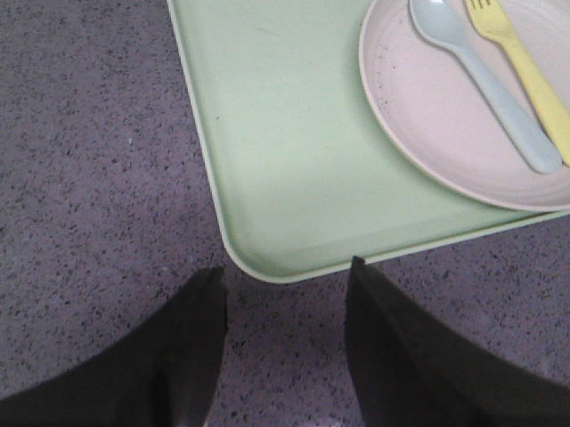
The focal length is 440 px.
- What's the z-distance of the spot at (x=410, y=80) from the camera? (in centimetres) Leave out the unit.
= 30.1
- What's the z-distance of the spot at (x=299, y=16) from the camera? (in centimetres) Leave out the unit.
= 31.7
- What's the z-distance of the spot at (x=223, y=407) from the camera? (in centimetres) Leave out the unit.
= 22.8
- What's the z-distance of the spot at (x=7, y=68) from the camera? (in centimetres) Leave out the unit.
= 28.3
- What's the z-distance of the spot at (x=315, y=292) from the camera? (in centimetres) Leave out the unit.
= 25.2
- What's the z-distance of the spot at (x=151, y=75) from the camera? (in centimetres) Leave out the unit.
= 29.2
